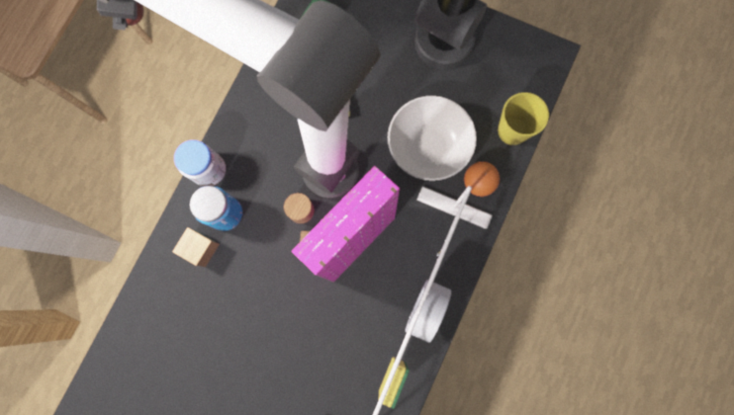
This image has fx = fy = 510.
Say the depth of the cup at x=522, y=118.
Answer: Maybe 112 centimeters.
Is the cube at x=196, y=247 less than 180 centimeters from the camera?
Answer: yes
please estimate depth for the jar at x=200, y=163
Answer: The jar at x=200, y=163 sits about 103 centimeters away.
